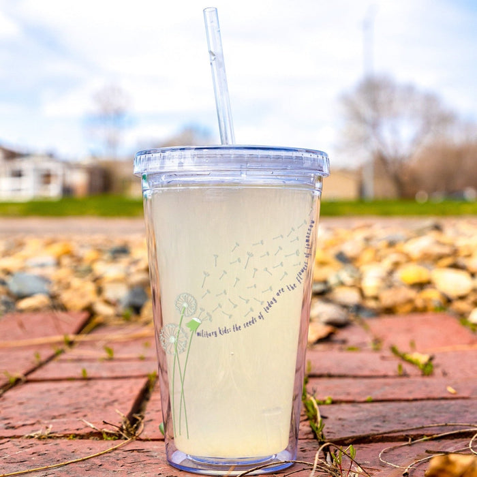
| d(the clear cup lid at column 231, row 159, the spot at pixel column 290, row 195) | 3.5cm |
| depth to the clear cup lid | 42.5cm |
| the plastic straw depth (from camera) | 46.8cm |
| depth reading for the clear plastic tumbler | 43.0cm |
